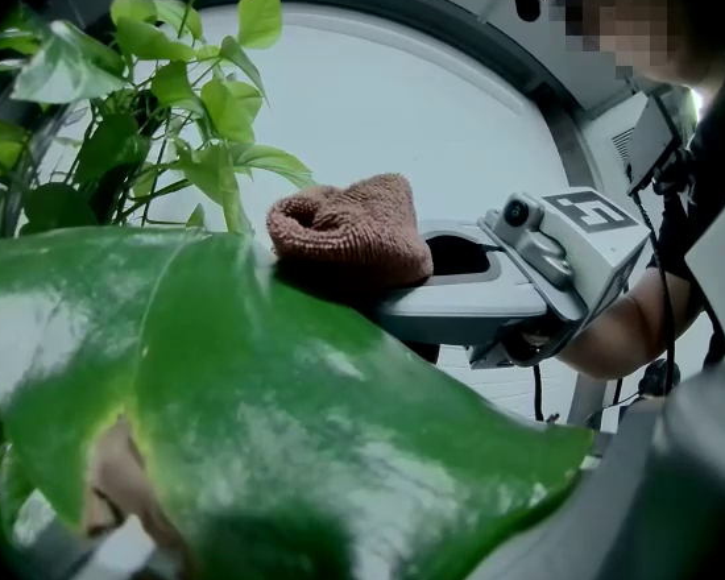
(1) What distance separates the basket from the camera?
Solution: Not in the image.
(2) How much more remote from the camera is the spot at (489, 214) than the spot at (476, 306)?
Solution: 5.1 centimetres.
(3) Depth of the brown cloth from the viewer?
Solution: 5.7 centimetres.
